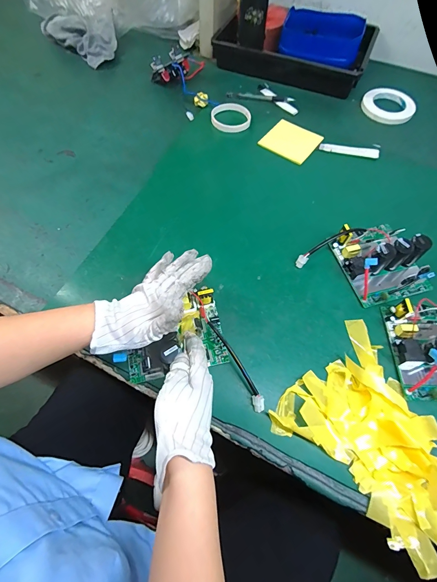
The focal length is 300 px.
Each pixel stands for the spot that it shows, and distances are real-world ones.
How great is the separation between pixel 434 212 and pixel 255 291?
1.268 feet

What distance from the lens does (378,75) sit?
0.768 metres

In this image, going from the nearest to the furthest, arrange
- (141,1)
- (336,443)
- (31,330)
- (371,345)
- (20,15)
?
(31,330), (336,443), (371,345), (141,1), (20,15)

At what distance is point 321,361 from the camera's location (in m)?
0.431

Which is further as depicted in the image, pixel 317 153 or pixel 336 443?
pixel 317 153

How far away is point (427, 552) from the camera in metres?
0.330

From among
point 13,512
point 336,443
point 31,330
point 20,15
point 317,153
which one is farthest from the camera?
point 20,15

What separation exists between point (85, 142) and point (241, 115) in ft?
1.161

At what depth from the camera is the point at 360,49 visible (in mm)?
778

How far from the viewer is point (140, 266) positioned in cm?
50.1

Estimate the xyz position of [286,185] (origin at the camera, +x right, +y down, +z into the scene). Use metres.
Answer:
(0.136, -0.210, 0.591)

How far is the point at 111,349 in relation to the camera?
0.350m

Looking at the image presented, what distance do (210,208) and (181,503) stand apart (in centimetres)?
45.6

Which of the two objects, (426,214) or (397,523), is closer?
(397,523)

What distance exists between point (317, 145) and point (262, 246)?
0.986 feet

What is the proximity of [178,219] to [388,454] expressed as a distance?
475 millimetres

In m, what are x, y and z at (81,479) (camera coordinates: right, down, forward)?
(-0.189, 0.260, 0.410)

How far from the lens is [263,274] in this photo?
0.498 m

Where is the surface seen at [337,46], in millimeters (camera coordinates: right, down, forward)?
(294, -605, 734)

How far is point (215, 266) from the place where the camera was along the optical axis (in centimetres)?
50.5

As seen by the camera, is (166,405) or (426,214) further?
(426,214)

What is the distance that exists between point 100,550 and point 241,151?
0.674 metres

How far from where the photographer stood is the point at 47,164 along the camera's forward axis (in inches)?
24.54
